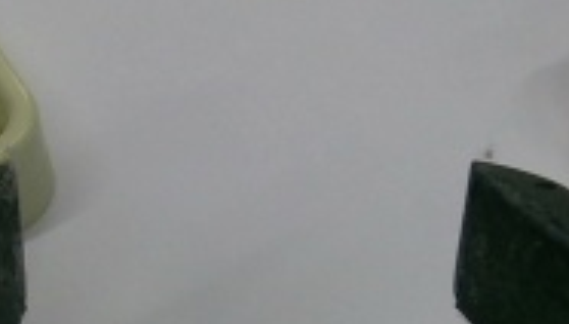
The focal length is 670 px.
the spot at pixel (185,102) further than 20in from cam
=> No
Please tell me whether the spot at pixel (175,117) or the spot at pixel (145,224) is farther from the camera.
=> spot at pixel (175,117)
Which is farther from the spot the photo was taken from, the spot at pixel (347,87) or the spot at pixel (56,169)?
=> spot at pixel (347,87)
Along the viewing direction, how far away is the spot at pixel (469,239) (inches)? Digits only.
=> 4.1
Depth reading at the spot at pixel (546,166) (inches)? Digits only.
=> 9.5
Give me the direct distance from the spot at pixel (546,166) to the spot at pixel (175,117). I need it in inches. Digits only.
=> 5.0
